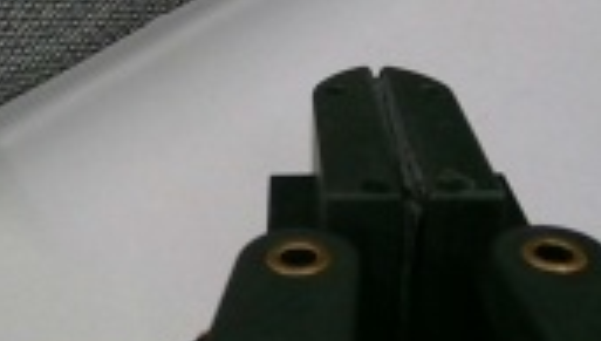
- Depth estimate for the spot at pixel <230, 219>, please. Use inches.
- The distance between the lens and the spot at pixel <230, 219> is 9.9 inches.
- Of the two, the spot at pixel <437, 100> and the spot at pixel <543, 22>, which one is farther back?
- Of the spot at pixel <437, 100> and the spot at pixel <543, 22>, the more remote from the camera is the spot at pixel <543, 22>.
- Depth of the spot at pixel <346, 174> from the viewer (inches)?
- The z-distance from the camera to the spot at pixel <346, 174> is 3.3 inches.
